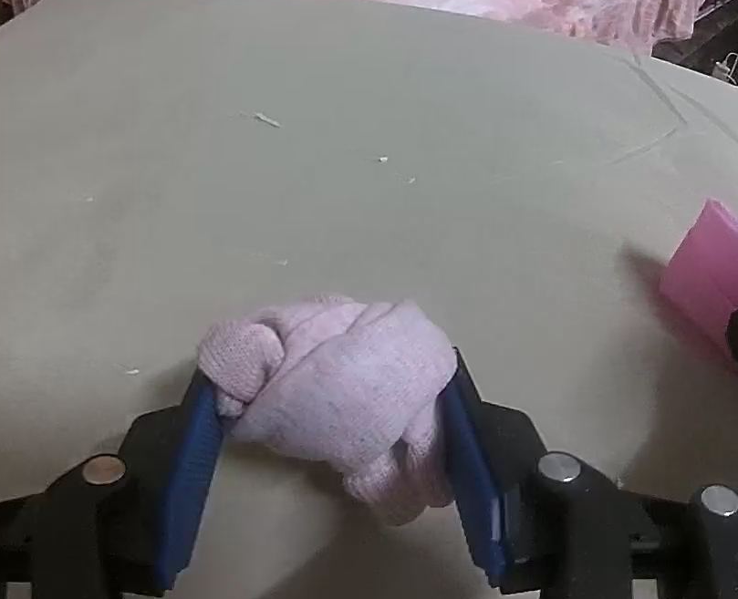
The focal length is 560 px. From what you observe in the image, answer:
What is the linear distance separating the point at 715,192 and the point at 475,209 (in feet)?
0.434

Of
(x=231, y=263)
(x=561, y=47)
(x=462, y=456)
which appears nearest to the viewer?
(x=462, y=456)

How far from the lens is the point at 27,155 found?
19.5cm

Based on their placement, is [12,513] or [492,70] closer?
[12,513]

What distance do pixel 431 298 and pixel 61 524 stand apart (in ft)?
0.434

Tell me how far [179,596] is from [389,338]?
8.0cm

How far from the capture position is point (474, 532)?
0.084m

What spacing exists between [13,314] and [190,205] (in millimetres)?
73

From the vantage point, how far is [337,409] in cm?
10.3

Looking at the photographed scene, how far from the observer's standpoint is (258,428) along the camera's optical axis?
0.105 metres

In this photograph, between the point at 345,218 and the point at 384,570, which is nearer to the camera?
the point at 384,570

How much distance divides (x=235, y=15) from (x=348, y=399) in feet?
0.855

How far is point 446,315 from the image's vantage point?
17.3cm

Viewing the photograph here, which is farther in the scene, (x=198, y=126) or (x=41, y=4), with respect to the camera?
(x=41, y=4)

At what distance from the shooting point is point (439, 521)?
0.134 m

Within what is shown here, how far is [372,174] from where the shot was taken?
208 mm

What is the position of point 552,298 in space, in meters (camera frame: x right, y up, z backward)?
(0.062, -0.001, -0.182)

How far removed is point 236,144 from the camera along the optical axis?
21.1 centimetres

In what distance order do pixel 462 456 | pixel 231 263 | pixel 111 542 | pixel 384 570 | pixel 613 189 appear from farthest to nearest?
pixel 613 189 → pixel 231 263 → pixel 384 570 → pixel 462 456 → pixel 111 542

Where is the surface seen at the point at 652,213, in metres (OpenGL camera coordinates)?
(0.121, 0.033, -0.214)

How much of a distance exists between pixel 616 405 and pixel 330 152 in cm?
14.0

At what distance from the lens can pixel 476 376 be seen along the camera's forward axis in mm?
161

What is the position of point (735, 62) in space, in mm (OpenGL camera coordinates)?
(1122, 655, -1304)
